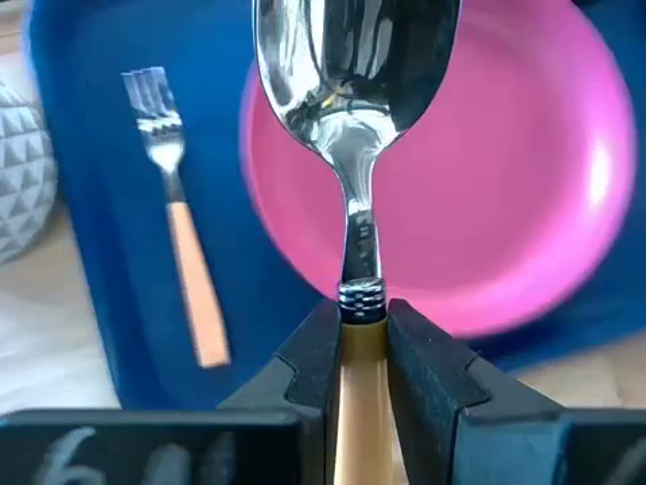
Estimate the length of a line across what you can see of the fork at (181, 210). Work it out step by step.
True size: about 21.4 cm
Opposite edges: (144, 69), (222, 364)
Size in pixels = sqrt((222 - 144)^2 + (364 - 69)^2) = 305 px
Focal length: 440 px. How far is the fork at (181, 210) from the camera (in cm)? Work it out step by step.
Depth = focal length * true size / size in pixels = 440 * 21.4 / 305 = 30.9 cm
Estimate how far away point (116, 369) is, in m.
0.28
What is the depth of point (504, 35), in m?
0.31
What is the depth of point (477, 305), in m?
0.28
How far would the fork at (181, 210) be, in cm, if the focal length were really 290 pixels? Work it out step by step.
Depth = focal length * true size / size in pixels = 290 * 21.4 / 305 = 20.3 cm
